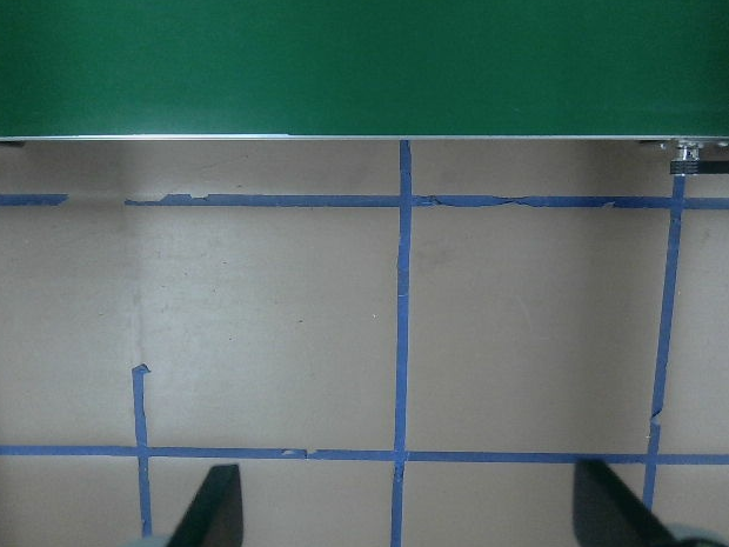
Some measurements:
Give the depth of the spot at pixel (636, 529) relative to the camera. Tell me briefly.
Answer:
It's about 11.1 cm away.
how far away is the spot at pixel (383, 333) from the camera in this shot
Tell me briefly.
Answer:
50.0 cm, roughly.
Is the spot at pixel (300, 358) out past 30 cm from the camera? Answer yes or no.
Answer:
Yes.
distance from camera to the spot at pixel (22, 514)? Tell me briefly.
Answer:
That's 53.5 cm.
